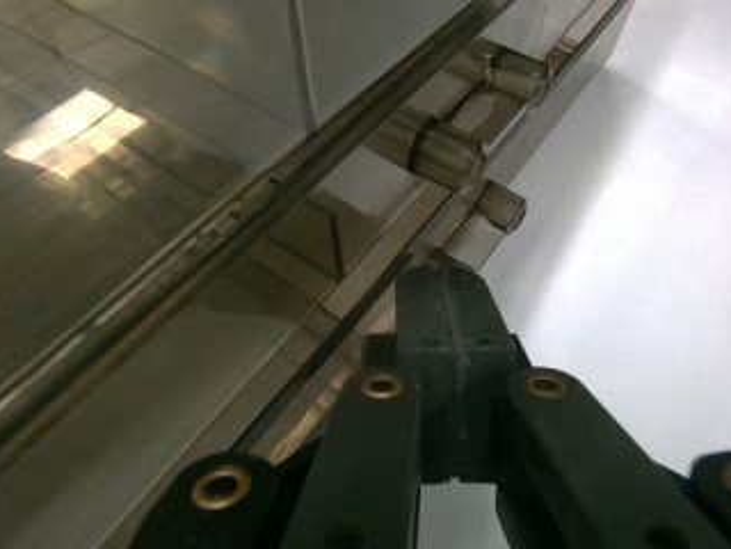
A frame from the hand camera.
Operator: I'd like to know which is nearer the camera: pixel (469,380) or pixel (547,344).
Robot: pixel (469,380)
Operator: Need depth of pixel (675,129) from the camera. Use centimetres.
Robot: roughly 16.4 cm
Operator: Which is farther from the spot the photo was taken from, pixel (718,419) or pixel (471,133)?
Robot: pixel (718,419)
Operator: need distance pixel (675,129) to pixel (471,133)
Use centimetres.
Robot: roughly 11.9 cm
Operator: If I'm looking through this camera, how far away is pixel (512,60), in centimetres?
Robot: roughly 9.1 cm
